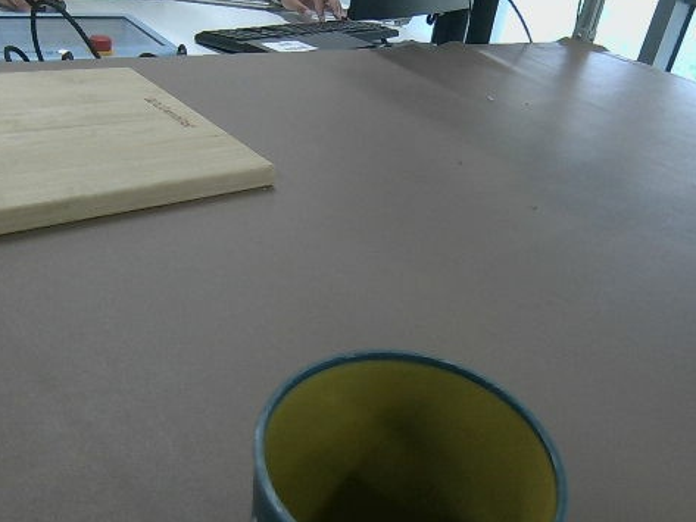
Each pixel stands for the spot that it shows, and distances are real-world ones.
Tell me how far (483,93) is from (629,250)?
0.399 m

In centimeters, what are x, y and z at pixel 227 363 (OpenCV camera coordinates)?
(-6.0, 5.2, 34.4)

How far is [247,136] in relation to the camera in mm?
614

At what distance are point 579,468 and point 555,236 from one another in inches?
10.12

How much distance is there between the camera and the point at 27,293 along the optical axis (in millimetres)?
369

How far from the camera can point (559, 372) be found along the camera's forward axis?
1.245ft

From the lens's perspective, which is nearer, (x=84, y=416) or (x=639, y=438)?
(x=84, y=416)

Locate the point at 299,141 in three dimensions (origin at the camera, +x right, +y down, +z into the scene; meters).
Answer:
(-0.043, -0.106, 0.621)

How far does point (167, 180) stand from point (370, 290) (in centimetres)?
16.1

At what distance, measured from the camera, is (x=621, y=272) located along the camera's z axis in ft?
1.637

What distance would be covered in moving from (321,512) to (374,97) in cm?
60.7

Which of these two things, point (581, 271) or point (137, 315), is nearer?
point (137, 315)

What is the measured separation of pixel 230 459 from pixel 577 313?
254mm

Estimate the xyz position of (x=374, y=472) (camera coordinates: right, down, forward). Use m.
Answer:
(0.009, 0.071, 0.227)

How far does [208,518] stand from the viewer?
0.263 meters

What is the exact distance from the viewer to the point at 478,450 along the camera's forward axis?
20.8 cm

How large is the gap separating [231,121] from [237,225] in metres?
0.200

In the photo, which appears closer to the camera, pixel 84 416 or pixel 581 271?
pixel 84 416

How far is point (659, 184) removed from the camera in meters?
0.686

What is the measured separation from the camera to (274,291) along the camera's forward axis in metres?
0.406

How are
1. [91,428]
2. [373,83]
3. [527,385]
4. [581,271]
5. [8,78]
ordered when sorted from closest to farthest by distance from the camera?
[91,428]
[527,385]
[581,271]
[8,78]
[373,83]

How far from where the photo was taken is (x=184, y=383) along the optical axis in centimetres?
32.8

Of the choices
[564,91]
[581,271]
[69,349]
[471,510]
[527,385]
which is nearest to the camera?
[471,510]
